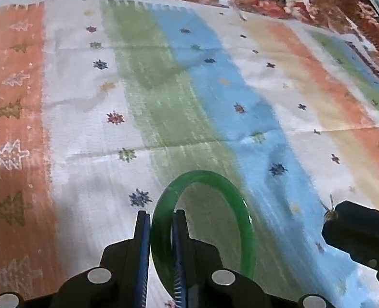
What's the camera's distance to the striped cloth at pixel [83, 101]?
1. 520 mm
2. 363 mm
2
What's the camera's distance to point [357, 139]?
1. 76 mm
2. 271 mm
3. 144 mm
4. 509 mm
4
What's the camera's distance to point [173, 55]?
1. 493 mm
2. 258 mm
1
